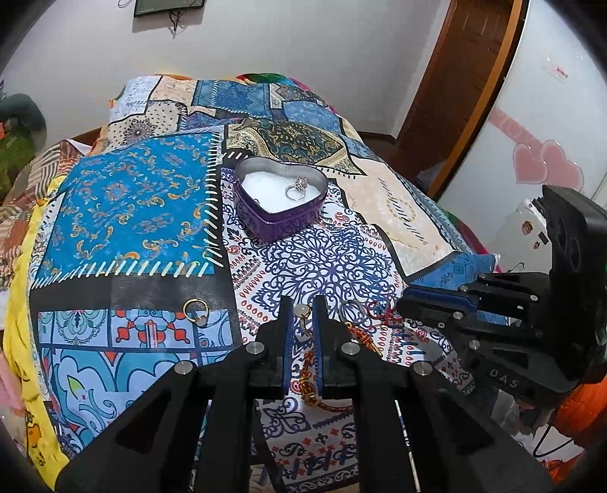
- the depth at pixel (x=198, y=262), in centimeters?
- around 17.5 centimeters
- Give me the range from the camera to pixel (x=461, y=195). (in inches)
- around 41.9 inches
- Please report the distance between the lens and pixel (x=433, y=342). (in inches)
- around 6.3 inches
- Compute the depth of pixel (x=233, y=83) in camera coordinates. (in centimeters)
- around 63.1 centimeters
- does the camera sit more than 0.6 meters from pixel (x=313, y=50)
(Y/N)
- Y
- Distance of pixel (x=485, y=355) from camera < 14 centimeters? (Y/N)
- Y
